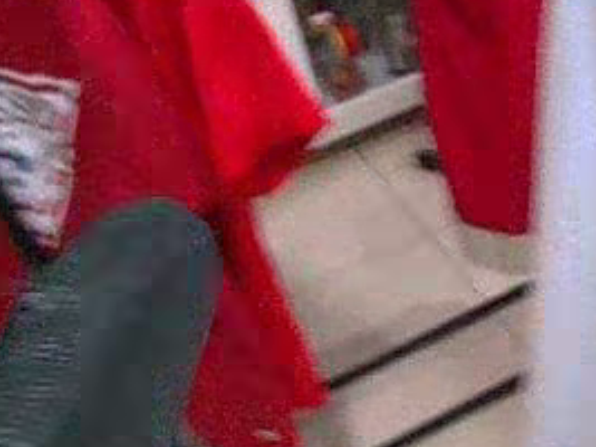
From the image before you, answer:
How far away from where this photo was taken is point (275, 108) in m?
0.759

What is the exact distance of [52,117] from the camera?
796mm

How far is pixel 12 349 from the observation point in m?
0.071

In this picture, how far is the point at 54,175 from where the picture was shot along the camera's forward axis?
2.768ft

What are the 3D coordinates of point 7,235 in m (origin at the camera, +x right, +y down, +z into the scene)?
(-0.281, 0.012, 0.904)

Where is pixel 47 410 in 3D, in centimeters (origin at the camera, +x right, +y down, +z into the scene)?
(-1.8, 1.3, 6.6)

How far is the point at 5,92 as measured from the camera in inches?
31.64

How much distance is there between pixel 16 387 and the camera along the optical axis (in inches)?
2.67

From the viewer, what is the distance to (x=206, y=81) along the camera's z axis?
2.411 ft

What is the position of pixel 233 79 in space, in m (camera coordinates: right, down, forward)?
(-0.052, -0.118, 0.745)

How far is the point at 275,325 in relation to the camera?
0.926 metres

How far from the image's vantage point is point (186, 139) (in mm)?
770
